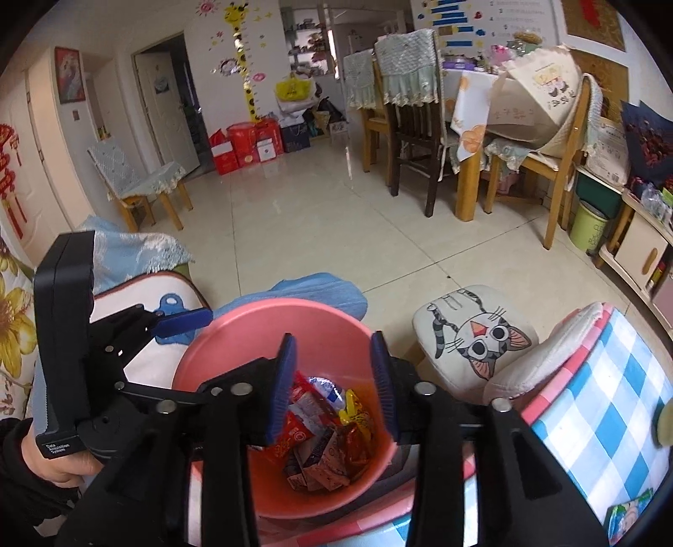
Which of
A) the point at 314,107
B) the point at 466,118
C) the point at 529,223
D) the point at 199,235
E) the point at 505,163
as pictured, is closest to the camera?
the point at 466,118

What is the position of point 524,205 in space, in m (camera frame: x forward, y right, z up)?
(1.268, 1.227, 0.444)

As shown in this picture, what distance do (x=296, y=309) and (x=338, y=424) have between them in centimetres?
16.7

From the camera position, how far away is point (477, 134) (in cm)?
89.2

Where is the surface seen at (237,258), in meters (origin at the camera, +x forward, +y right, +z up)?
(1.233, -0.476, 0.083)

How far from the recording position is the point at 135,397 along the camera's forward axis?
65 mm

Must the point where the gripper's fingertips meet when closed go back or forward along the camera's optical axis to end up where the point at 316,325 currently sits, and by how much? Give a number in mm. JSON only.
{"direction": "forward", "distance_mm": 145}

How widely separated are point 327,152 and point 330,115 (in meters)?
0.907

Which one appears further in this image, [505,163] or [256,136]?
[256,136]

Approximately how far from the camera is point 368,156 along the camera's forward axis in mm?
1814

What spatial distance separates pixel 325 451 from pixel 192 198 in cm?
242.3

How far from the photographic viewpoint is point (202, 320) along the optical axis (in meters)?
0.205

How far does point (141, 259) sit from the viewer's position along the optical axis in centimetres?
58.2

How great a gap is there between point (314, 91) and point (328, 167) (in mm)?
1248

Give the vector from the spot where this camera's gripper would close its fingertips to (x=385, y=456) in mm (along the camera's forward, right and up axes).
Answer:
(23, 38, -97)

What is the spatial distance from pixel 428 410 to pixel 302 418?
0.987 feet

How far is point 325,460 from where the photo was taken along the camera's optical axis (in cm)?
25.6

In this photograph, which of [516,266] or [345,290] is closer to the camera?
[345,290]

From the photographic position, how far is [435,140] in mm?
991

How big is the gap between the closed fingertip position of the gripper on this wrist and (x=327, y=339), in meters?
0.154

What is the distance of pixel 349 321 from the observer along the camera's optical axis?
243 millimetres

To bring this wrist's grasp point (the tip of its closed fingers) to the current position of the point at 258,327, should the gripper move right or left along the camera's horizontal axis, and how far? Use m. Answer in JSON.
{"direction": "left", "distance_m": 0.086}

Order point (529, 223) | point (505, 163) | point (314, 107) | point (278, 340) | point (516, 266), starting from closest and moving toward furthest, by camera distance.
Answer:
point (278, 340)
point (516, 266)
point (505, 163)
point (529, 223)
point (314, 107)

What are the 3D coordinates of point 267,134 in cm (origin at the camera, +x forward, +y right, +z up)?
(239.9, -69.7, 150.0)

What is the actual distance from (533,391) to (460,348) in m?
0.242

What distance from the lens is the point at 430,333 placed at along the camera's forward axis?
0.490 m

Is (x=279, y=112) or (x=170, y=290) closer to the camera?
(x=170, y=290)
